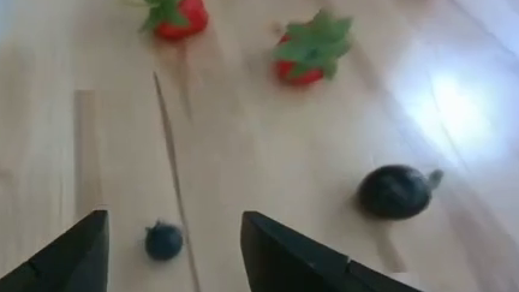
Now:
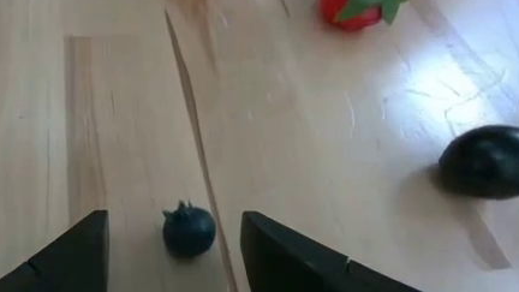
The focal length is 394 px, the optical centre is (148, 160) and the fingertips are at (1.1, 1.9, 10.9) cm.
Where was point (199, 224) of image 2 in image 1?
[170, 238]
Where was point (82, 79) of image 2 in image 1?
[87, 126]
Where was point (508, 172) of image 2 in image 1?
[404, 200]
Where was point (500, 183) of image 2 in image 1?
[398, 207]
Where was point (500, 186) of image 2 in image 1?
[398, 210]
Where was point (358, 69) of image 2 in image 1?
[304, 116]
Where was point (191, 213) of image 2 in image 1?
[164, 229]
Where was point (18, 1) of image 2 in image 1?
[37, 61]
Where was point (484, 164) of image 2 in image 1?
[387, 193]
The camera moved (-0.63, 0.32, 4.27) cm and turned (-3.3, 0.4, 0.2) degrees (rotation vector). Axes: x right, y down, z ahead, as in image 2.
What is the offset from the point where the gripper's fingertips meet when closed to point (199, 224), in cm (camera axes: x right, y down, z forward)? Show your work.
In image 1: (170, 238)
Lens distortion: small
Without the rotation = (170, 238) rotated by (3.3, -0.4, -0.2) degrees = (167, 215)
Disparity in x = 167 - 199 = -32 px
Pixels from centre = 167 - 148 = 19 px
Depth = (focal length × move right - pixels from centre × move ahead) / disparity = (394 × (-0.63) - 19 × 4.27) / (-32) = (-248.22 - 81.13) / (-32) = -329.35 / (-32) = 10.3 cm
Right of the camera = (x - centre x) × depth / focal length = (199 - 148) × 10.3 / 394 = 1.3 cm
Down from the camera = (y - centre y) × depth / focal length = (224 - 160) × 10.3 / 394 = 1.7 cm
Offset = (right, down, depth) - fingertips = (1.3, 1.7, 10.3) - (1.1, 1.9, 10.9) = (0.2, -0.2, -0.6) cm
Is that point where the fingertips would close? yes
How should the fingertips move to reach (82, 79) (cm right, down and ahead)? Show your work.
In image 1: (87, 126)
Lens distortion: small
Without the rotation = (87, 126) rotated by (3.3, -0.4, -0.2) degrees = (84, 103)
Disparity in y = 103 - 79 = 24 px
Pixels from centre = 103 - 160 = -57 px
Depth = (focal length × move down - pixels from centre × move ahead) / disparity = (394 × 0.32 - (-57) × 4.27) / 24 = (126.08 - (-243.39)) / 24 = 369.47 / 24 = 15.4 cm
Right of the camera = (x - centre x) × depth / focal length = (82 - 148) × 15.4 / 394 = -2.6 cm
Down from the camera = (y - centre y) × depth / focal length = (79 - 160) × 15.4 / 394 = -3.2 cm
Offset = (right, down, depth) - fingertips = (-2.6, -3.2, 15.4) - (1.1, 1.9, 10.9) = (-3.7, -5.1, 4.5) cm
Is that point where the fingertips would close? no
